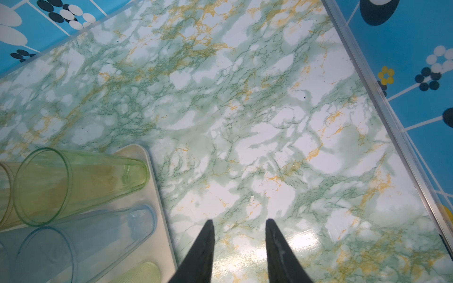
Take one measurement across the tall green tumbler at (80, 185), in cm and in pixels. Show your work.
Real size ≈ 7.5 cm
Endpoints: (68, 150), (88, 209)
Apparent size = sqrt((88 - 68)^2 + (209 - 150)^2) = 62 px
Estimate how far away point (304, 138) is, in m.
0.275
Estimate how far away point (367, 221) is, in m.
0.244
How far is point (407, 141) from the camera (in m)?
0.258
